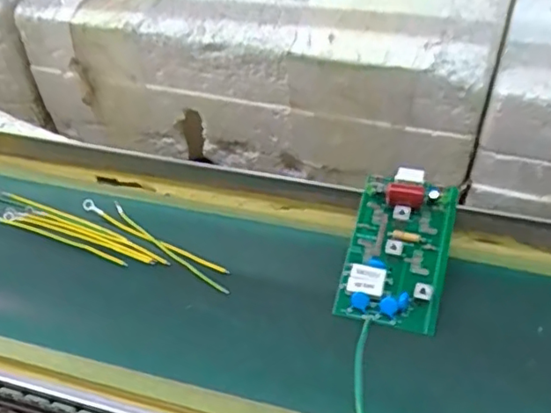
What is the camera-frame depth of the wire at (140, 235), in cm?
43.6
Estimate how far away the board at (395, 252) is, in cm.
39.2
